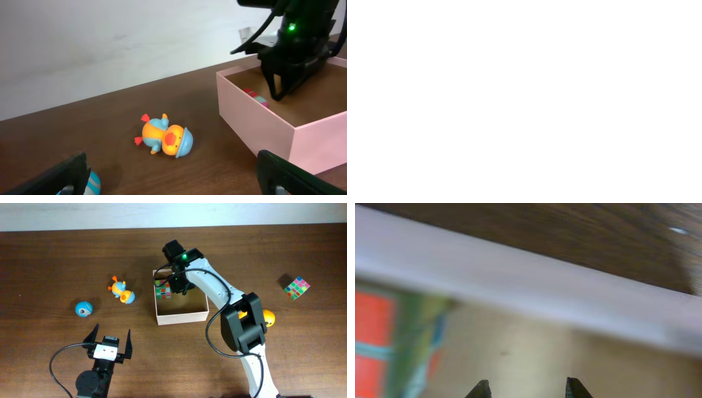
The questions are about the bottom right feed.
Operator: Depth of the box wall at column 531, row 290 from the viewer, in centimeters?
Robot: 12
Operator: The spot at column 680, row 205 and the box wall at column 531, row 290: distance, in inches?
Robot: 3
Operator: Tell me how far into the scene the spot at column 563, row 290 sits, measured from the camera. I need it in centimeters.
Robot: 12
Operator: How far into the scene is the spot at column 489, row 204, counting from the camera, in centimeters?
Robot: 11
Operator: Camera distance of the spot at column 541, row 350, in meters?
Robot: 0.13
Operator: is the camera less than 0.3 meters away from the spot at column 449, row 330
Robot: yes
